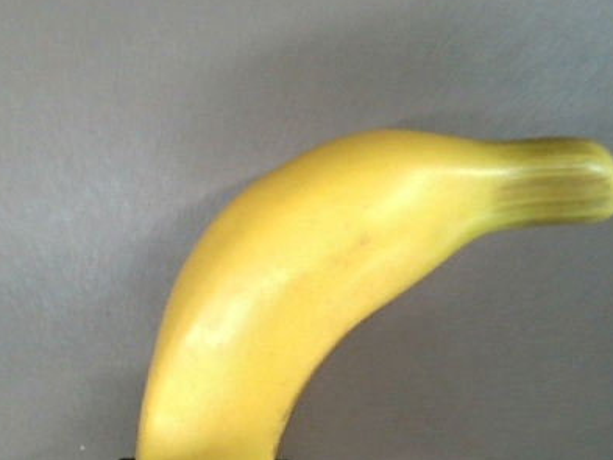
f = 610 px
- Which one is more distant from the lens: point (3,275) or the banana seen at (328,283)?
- Point (3,275).
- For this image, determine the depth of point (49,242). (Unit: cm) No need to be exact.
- 17 centimeters.
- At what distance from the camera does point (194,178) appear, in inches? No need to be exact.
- 7 inches.
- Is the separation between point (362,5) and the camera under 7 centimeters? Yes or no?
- No.
